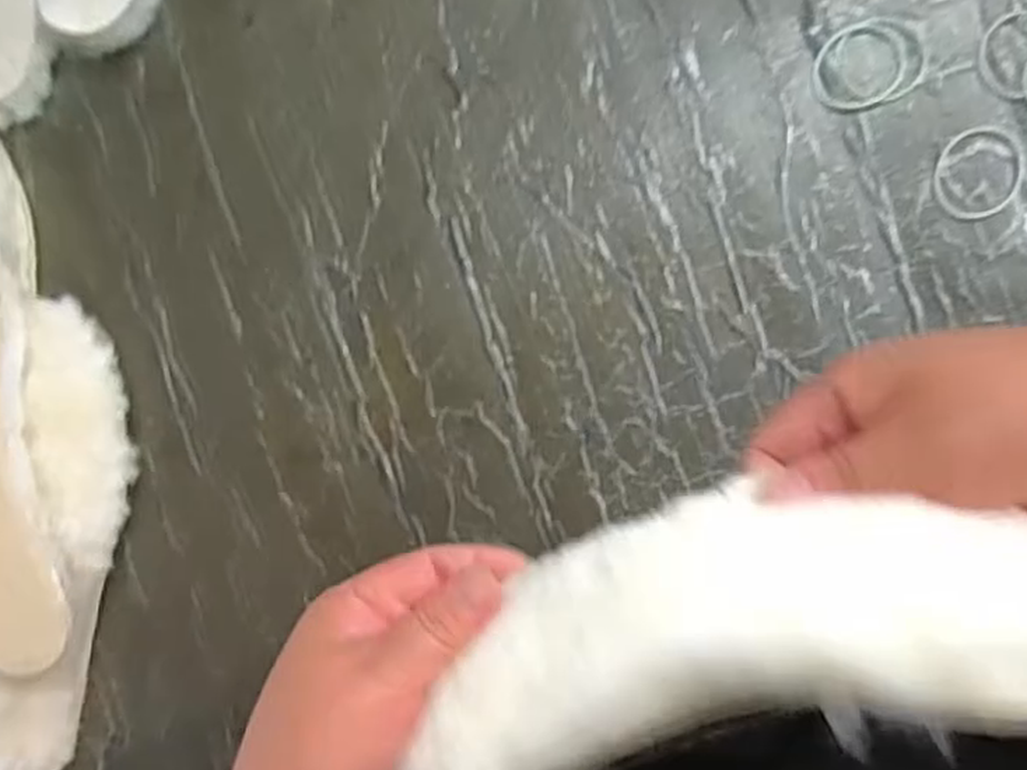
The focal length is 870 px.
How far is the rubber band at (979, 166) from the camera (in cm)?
40.6
